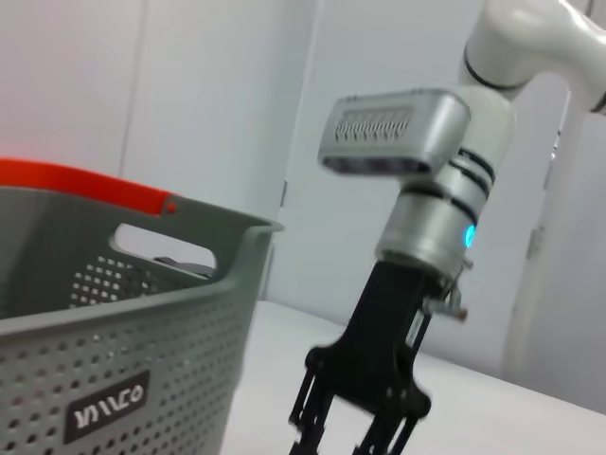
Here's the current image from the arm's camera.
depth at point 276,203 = 946 mm
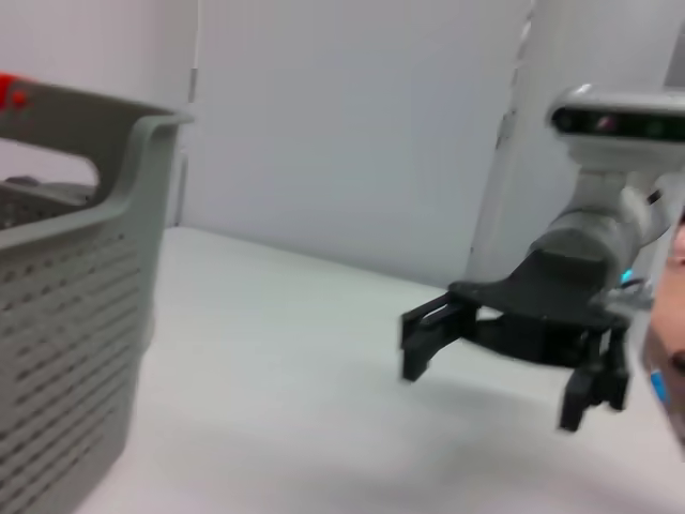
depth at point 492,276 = 837 mm
